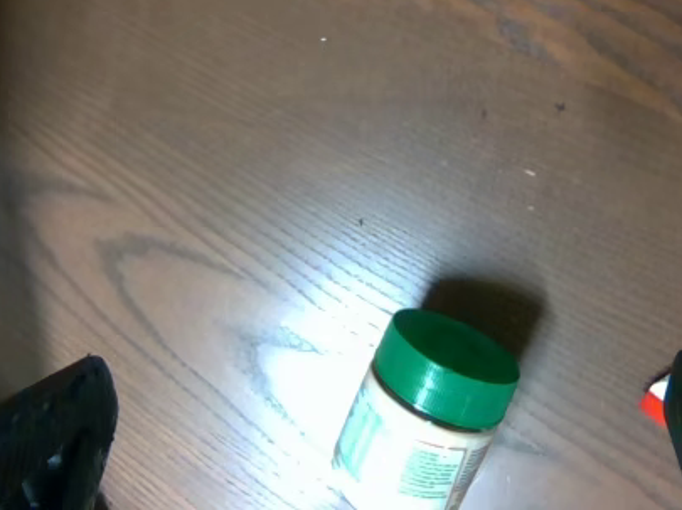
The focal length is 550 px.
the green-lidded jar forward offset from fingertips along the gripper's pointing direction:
10.8 centimetres
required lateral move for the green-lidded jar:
Right
